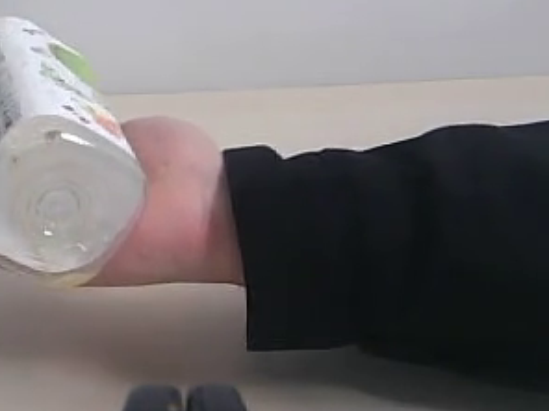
**Question:** Where along the depth axis is the spot at pixel (462, 100), counting from the camera? No need to be exact. Reply in plain English.
**Answer:** The depth of the spot at pixel (462, 100) is 686 millimetres.

**Question:** How much is the distance from the spot at pixel (462, 100) to the spot at pixel (6, 182)? No need to be exact. Reply in plain English.
**Answer:** distance from the spot at pixel (462, 100) to the spot at pixel (6, 182) is roughly 469 millimetres

**Question:** Between the spot at pixel (6, 182) and the spot at pixel (264, 123), which is at greater depth? Reply in plain English.
**Answer:** Of the two, the spot at pixel (6, 182) and the spot at pixel (264, 123), the farther is the spot at pixel (264, 123).

**Question:** Report the depth value at the spot at pixel (89, 311). No need to be exact. Reply in plain English.
**Answer:** In camera coordinates, the spot at pixel (89, 311) has a depth of 460 millimetres.

**Question:** What's the 3D distance the spot at pixel (256, 54) to the spot at pixel (522, 226)? No need to be exact. Reply in plain English.
**Answer:** The Euclidean distance from the spot at pixel (256, 54) to the spot at pixel (522, 226) measures 373 millimetres.

**Question:** Between the spot at pixel (89, 311) and the spot at pixel (264, 123), what's the distance? No need to be exact. Reply in plain English.
**Answer:** The spot at pixel (89, 311) and the spot at pixel (264, 123) sit about 239 millimetres from each other.

**Question:** Which is the closer of the two, the spot at pixel (256, 54) or the spot at pixel (381, 178)? Reply in plain English.
**Answer:** In the comparison between the spot at pixel (256, 54) and the spot at pixel (381, 178), the closer to the camera is the spot at pixel (381, 178).

